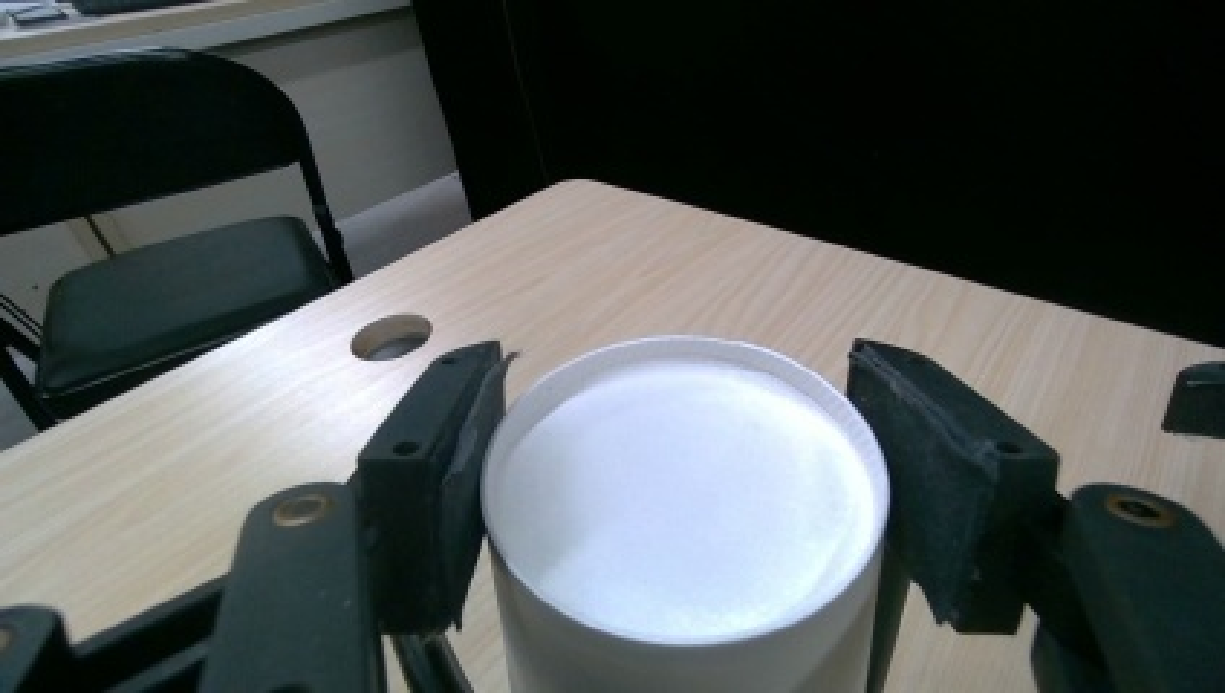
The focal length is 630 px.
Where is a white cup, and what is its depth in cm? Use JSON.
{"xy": [686, 483], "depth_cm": 8.3}
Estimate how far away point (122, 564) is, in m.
0.27
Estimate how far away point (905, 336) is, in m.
0.35
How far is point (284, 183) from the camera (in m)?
1.38
